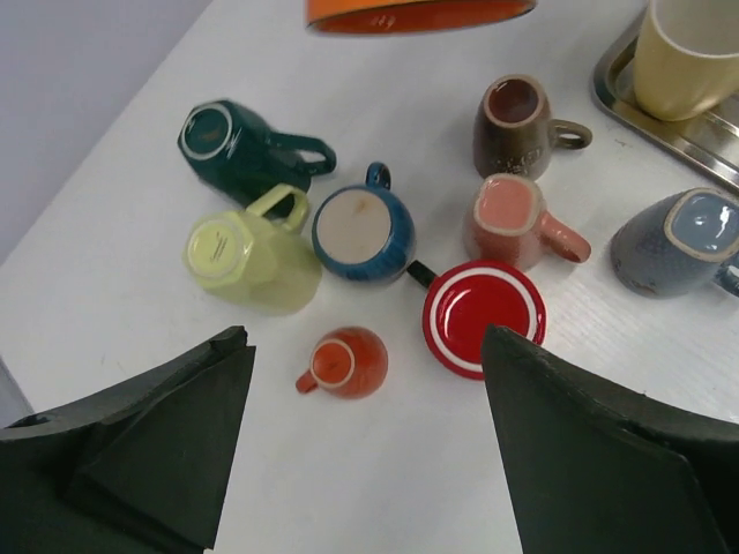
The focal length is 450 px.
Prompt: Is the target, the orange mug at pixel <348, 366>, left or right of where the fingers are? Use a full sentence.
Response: With respect to the fingers, the orange mug at pixel <348, 366> is located on the left.

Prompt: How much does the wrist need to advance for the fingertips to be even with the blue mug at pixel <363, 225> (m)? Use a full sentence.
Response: In the gripper's forward direction, the gap from the tips to the blue mug at pixel <363, 225> measures 0.182 m.

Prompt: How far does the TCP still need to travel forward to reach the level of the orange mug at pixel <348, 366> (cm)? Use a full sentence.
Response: Looking down the gripper's axis, the fingertips are behind the orange mug at pixel <348, 366> by 9.3 cm.

